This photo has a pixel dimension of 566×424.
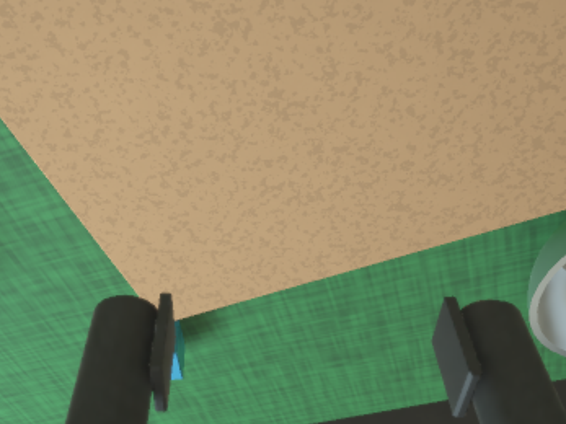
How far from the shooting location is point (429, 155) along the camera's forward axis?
0.200 meters

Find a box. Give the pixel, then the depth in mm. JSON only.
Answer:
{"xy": [299, 8], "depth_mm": 164}

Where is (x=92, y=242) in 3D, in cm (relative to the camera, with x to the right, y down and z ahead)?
(-8.2, 1.3, 26.1)

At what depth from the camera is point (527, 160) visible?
20.5cm

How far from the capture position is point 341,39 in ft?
0.562

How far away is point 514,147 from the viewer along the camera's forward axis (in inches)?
7.91

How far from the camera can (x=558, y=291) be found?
0.287 meters

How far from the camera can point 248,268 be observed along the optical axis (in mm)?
228

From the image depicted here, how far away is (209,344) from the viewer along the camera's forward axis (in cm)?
31.3

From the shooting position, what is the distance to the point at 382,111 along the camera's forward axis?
0.617ft

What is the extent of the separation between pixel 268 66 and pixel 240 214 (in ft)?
0.185

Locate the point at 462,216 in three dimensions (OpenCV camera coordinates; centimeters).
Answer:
(6.1, 0.1, 21.9)
